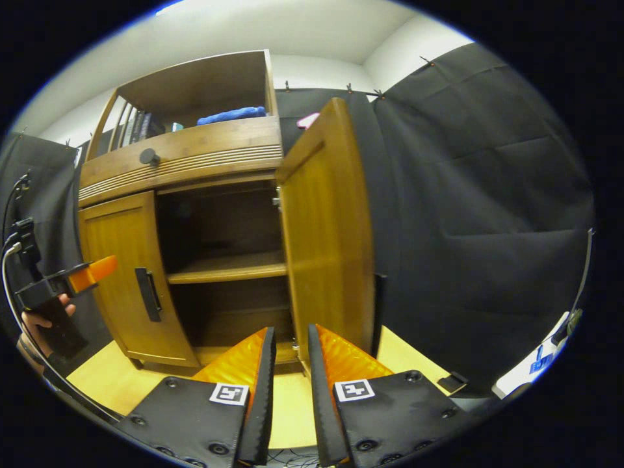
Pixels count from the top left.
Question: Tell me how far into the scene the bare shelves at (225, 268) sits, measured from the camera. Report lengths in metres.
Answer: 0.429 meters

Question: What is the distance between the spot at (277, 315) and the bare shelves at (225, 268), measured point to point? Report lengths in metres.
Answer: 0.384 meters

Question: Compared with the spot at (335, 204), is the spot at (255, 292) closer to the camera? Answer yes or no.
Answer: No

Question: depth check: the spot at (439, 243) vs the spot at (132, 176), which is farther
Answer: The spot at (439, 243)

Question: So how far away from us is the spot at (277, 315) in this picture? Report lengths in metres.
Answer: 0.707 meters

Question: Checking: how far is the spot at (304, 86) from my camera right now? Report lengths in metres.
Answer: 0.864 meters

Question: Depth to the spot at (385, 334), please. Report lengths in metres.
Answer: 0.620 meters

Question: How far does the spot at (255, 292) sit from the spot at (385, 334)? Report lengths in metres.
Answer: 0.514 meters

